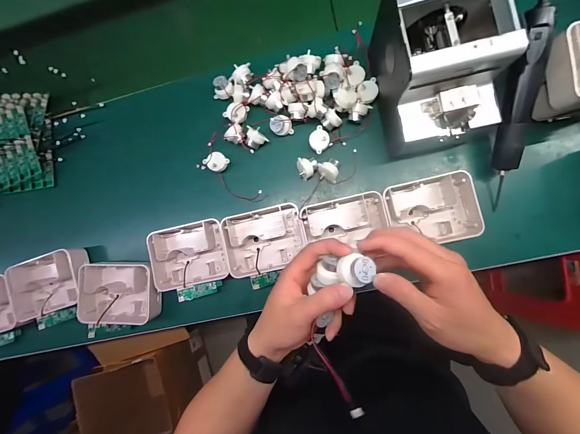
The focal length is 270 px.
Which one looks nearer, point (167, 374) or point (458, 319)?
point (458, 319)

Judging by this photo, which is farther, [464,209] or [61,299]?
[61,299]

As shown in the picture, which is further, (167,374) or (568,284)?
(167,374)

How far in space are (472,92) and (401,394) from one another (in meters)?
0.465

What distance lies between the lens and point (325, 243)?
0.271 m

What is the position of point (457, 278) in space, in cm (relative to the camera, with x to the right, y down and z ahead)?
(14.4, 5.3, 23.0)

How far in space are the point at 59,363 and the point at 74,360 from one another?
0.071 metres

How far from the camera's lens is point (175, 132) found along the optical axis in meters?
0.630

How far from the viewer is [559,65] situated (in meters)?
0.343

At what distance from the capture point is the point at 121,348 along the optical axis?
0.966 m

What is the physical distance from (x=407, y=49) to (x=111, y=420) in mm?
1413

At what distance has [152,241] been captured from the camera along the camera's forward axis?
0.438 metres

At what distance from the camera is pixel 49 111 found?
510 mm

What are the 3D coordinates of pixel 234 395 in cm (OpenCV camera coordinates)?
(-7.0, 22.4, 33.4)

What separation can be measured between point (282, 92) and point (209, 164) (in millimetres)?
168

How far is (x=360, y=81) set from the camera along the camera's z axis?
0.424 meters

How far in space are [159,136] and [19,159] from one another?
0.242 m

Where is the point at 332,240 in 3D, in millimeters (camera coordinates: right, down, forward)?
(43, 24, 269)

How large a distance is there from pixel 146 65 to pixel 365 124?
0.488 metres

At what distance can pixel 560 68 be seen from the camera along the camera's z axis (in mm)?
343

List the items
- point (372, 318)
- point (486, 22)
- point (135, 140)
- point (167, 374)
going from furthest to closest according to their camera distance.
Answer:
point (167, 374) > point (135, 140) > point (372, 318) > point (486, 22)

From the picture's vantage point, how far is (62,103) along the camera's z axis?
0.513 meters

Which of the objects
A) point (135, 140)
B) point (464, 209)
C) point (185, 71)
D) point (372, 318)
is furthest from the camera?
point (185, 71)
